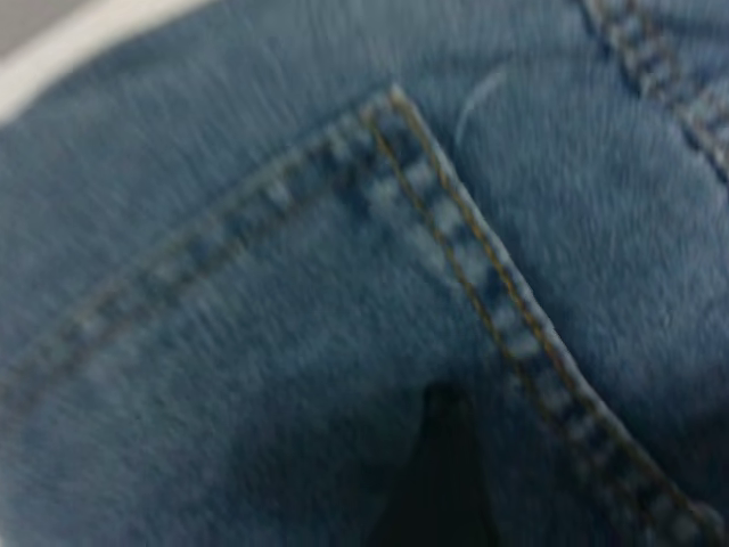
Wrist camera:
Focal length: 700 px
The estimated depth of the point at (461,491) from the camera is 0.092 meters.
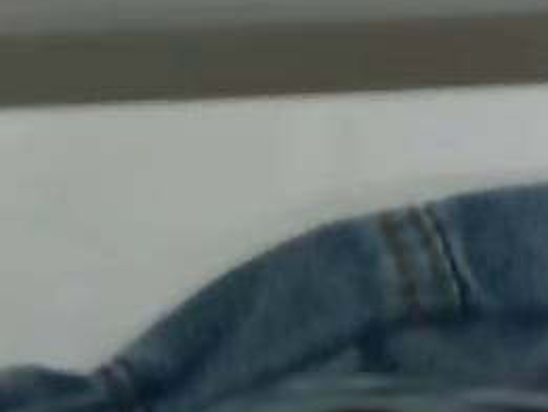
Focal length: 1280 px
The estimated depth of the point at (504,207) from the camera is 0.225 meters.
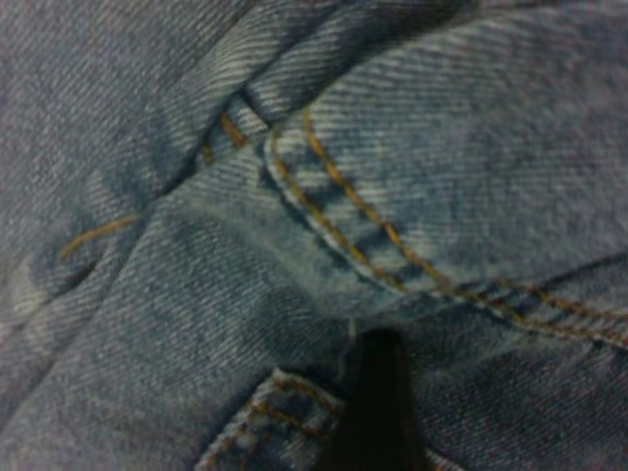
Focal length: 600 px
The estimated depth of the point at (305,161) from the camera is 0.090 meters.
